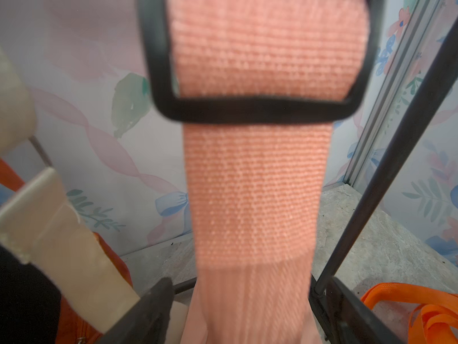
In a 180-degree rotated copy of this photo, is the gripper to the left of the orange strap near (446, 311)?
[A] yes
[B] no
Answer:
B
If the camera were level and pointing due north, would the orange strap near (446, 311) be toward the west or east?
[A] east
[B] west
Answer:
A
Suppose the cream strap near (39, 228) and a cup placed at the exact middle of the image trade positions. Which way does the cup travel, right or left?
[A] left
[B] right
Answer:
A
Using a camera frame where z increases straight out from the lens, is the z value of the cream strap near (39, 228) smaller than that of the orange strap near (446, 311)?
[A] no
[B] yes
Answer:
B
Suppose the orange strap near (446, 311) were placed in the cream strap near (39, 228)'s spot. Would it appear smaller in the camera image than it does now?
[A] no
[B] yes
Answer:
A
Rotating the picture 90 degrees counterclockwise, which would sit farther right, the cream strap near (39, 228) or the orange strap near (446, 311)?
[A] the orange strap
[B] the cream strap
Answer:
A
